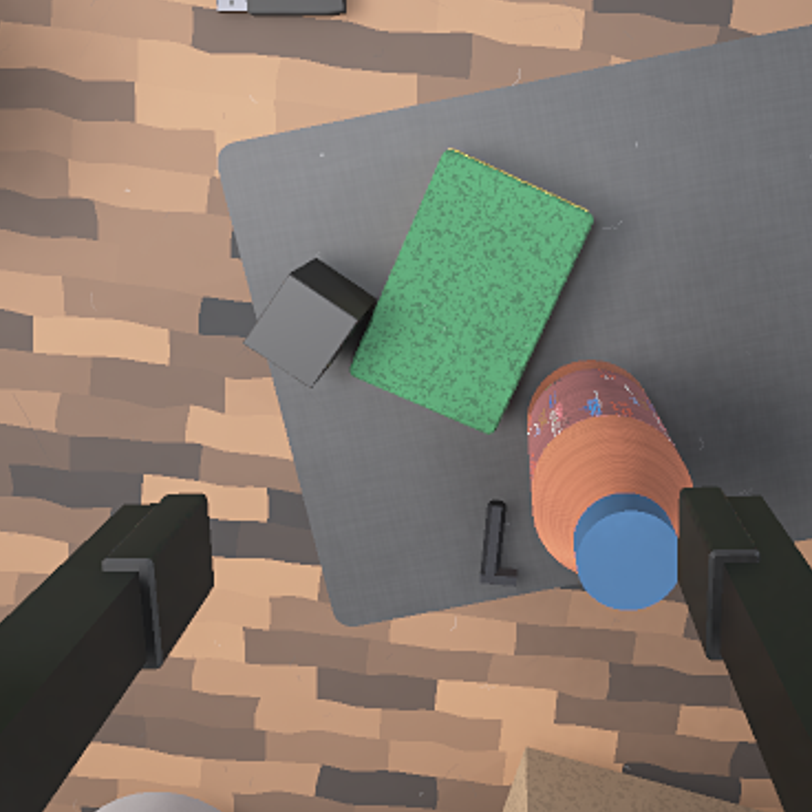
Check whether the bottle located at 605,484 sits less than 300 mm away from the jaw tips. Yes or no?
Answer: Yes.
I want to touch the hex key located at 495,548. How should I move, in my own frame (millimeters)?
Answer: 2 mm right, 116 mm down and 228 mm forward in the hand's frame.
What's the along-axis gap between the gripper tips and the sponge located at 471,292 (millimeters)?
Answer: Estimated 211 mm.
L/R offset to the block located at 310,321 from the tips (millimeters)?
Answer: From here, 63 mm left.
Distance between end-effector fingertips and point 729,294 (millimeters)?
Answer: About 257 mm from point 729,294.
